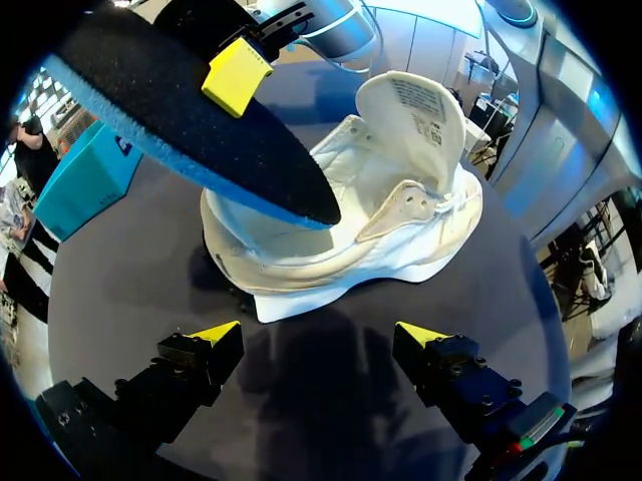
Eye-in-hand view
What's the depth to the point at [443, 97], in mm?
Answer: Around 67mm
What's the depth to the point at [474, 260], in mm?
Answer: Around 207mm
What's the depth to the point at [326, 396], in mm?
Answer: Around 146mm
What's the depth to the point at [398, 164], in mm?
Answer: Around 148mm
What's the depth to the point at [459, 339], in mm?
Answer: Around 75mm
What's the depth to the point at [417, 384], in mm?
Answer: Around 77mm
